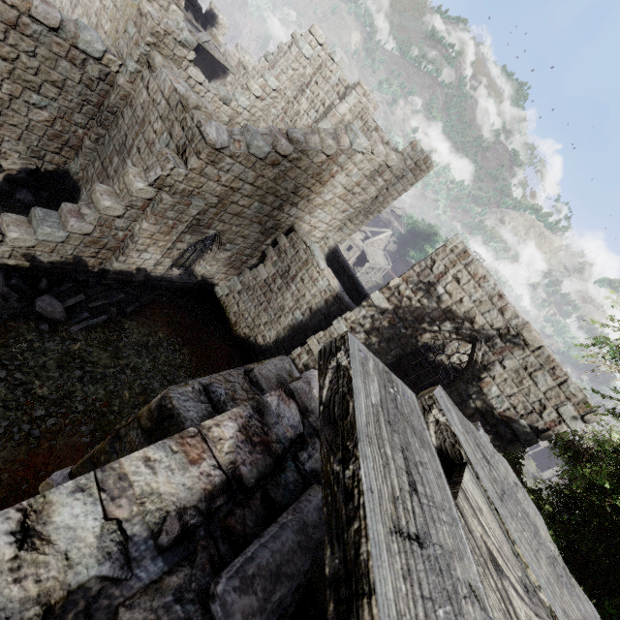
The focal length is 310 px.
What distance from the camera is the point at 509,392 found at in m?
8.81

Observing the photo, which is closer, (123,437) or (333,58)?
(123,437)

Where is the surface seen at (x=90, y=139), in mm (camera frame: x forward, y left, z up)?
(11445, 8101, 6313)

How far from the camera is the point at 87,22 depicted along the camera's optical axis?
40.6ft

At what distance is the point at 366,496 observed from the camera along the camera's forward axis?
79 cm

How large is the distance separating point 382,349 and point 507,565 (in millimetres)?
9396

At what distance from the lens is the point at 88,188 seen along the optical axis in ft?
39.9

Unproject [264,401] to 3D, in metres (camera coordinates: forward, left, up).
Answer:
(1.77, 0.26, -0.52)

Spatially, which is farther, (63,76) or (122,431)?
(63,76)

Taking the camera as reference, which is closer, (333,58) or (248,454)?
(248,454)

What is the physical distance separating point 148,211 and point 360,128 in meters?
12.2

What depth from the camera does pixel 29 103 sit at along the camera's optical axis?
32.7 ft

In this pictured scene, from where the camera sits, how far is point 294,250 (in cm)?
1382

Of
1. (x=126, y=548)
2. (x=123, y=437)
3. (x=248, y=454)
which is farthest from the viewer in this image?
(x=123, y=437)

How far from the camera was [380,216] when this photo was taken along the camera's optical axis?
63375 millimetres

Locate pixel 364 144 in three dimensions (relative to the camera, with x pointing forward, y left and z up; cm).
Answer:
(1180, -208, 629)

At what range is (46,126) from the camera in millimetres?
10727

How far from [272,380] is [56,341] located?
9.94m

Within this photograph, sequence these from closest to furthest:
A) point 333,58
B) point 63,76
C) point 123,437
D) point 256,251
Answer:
point 123,437
point 63,76
point 256,251
point 333,58

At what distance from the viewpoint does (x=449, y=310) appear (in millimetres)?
9547

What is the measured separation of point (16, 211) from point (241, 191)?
7949mm

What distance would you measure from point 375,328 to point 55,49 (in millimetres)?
13021

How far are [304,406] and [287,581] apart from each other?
0.94 meters
